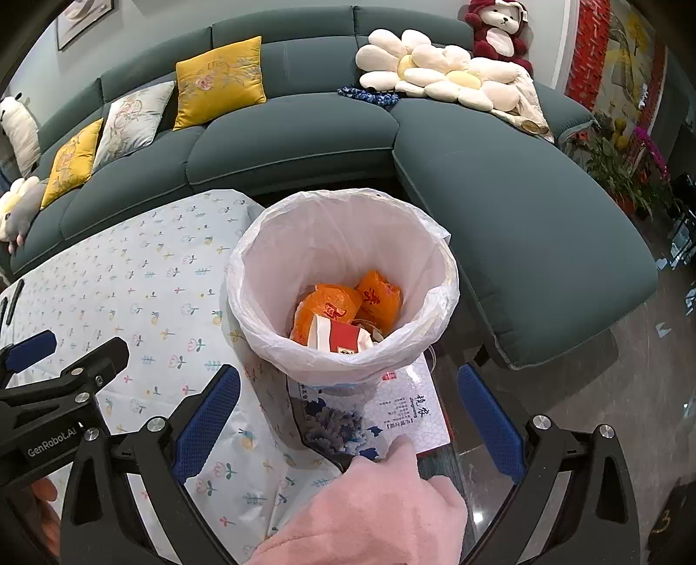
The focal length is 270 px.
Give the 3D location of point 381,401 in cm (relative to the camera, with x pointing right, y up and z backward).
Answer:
(5.6, -19.6, -45.3)

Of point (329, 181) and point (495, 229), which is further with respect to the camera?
point (329, 181)

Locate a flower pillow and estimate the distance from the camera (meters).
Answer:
(435, 73), 0.880 meters

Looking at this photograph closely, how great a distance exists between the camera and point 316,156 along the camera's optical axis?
2.498 ft

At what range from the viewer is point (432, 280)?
331 millimetres

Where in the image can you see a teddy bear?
(496, 37)

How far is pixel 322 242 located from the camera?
1.373 feet

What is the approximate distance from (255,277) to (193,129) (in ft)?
3.228

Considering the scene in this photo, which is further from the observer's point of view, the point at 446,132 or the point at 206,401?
the point at 446,132

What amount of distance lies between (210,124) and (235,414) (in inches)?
43.64

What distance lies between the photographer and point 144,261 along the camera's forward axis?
0.335m

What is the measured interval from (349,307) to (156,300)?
29.0 cm

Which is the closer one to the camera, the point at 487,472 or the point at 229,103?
the point at 487,472

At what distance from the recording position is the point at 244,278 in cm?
26.7

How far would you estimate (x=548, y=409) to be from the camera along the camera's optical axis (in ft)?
1.975

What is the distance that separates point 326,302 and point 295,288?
0.208 ft

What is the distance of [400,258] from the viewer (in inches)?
15.92

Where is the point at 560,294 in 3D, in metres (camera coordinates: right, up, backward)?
(0.380, -0.004, -0.379)

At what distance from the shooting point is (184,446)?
0.062 metres
